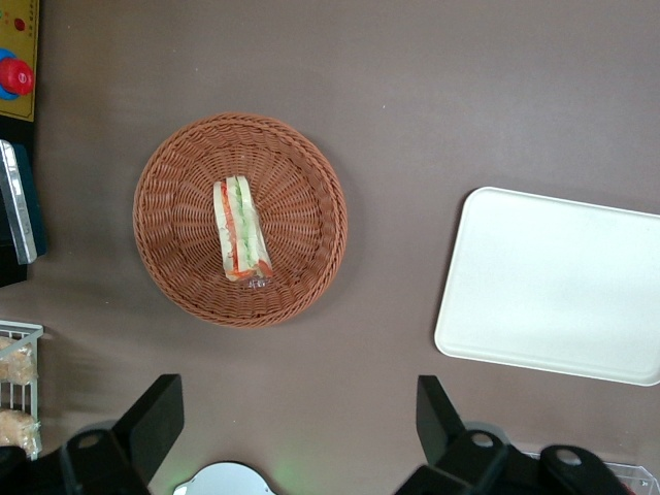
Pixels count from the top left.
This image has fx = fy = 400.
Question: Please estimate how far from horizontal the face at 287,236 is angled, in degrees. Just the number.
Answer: 2

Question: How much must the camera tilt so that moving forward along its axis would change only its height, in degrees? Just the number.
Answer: 11

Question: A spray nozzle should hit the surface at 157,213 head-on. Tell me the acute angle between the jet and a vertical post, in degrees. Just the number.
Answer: 57

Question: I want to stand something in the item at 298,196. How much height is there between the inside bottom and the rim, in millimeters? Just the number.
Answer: 42

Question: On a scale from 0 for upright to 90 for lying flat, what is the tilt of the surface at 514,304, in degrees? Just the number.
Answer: 89

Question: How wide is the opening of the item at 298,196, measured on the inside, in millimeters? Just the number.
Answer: 274

